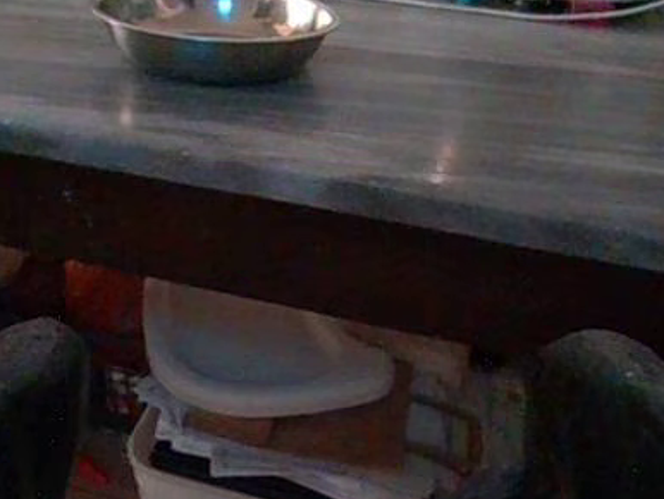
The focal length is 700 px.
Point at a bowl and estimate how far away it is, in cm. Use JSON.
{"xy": [198, 19], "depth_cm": 42.2}
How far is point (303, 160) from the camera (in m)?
0.293
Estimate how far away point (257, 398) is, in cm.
76.1
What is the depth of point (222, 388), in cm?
76.5
